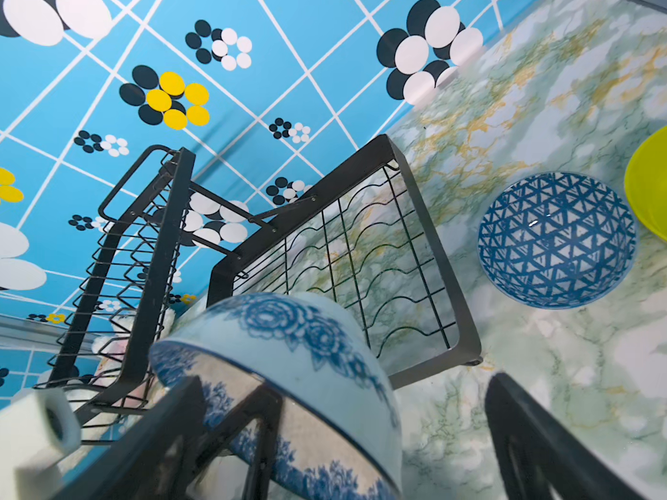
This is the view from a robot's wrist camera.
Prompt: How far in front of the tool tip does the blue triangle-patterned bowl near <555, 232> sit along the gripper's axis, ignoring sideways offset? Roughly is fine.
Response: 21 cm

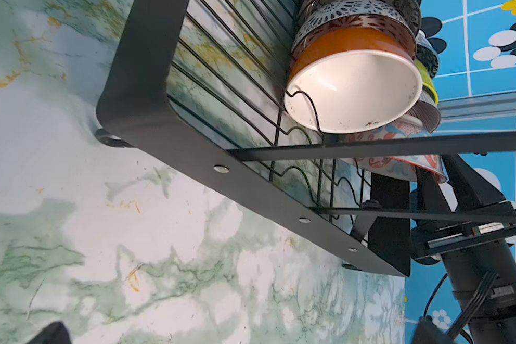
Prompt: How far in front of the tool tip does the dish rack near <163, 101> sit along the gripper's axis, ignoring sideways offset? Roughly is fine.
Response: 7 cm

